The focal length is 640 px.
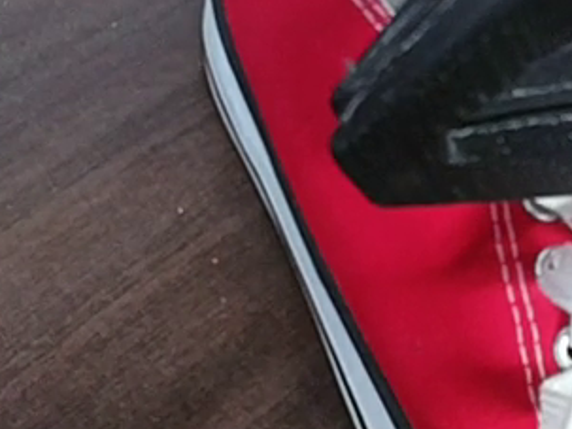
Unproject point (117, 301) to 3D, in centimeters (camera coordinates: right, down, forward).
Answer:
(-4.0, 2.0, 14.7)

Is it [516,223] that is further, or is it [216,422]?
[216,422]

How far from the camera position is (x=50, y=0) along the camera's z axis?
17.6 cm

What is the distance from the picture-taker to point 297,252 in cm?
14.0

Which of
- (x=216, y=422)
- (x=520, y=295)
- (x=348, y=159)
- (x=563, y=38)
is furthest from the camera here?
(x=216, y=422)

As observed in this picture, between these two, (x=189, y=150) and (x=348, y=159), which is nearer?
(x=348, y=159)

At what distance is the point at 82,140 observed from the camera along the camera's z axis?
0.530ft

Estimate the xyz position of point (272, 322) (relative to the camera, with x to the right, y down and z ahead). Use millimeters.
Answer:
(-3, 26, 151)

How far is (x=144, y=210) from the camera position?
0.157 metres

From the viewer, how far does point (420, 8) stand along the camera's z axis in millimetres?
80

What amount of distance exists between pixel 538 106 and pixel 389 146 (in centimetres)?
2.2

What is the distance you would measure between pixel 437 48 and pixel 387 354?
0.068 m

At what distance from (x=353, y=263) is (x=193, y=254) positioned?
0.047m

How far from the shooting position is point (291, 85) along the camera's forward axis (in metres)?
0.130

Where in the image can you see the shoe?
(395, 216)

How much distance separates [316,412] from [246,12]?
0.093 meters

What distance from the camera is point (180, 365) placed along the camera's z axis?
0.472 feet

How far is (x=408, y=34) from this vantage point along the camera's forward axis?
8.1 cm
